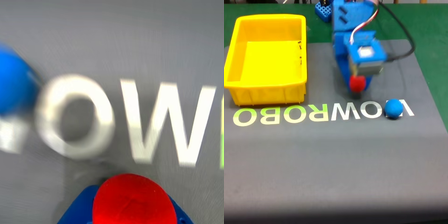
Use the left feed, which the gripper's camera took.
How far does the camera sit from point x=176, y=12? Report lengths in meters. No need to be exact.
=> Around 0.12 meters.
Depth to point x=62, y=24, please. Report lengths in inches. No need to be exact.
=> Maybe 5 inches.
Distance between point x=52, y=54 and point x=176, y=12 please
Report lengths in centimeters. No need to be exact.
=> Estimated: 10 centimeters.
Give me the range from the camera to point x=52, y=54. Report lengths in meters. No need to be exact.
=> Roughly 0.11 meters from the viewpoint.
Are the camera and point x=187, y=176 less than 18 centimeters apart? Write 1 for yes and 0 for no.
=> 1
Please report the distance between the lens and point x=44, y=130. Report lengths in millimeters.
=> 107 millimeters or so.
